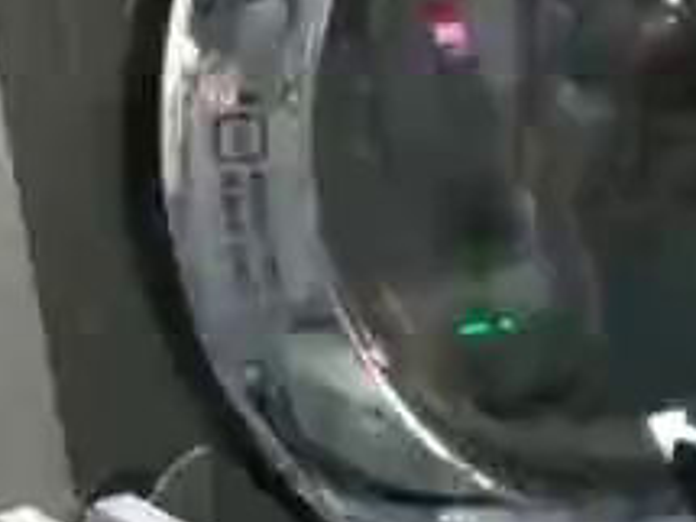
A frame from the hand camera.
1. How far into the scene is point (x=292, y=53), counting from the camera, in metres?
Approximately 0.531 m
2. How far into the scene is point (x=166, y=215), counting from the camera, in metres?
Approximately 0.533 m
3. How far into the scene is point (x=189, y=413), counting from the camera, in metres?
Approximately 0.581 m
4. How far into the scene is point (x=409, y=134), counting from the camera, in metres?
Approximately 0.605 m
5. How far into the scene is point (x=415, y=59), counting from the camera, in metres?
Approximately 0.595 m
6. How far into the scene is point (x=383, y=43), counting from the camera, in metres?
Approximately 0.590 m
